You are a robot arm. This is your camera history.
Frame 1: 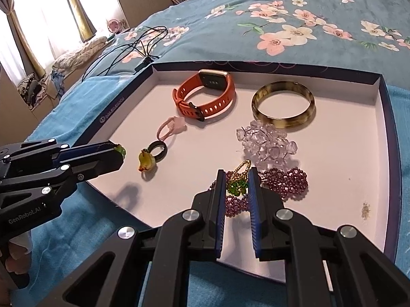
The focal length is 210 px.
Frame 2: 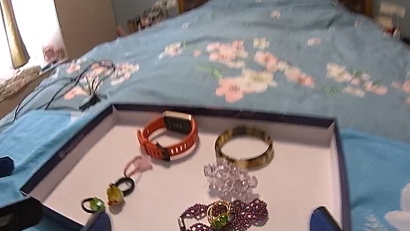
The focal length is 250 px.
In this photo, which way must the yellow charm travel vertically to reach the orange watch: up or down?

Up.

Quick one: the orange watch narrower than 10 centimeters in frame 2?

Yes.

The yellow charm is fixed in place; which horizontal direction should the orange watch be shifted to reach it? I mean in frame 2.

Left.

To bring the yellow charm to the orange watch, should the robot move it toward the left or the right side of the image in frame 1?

Right.

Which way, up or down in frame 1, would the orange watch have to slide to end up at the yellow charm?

Down.

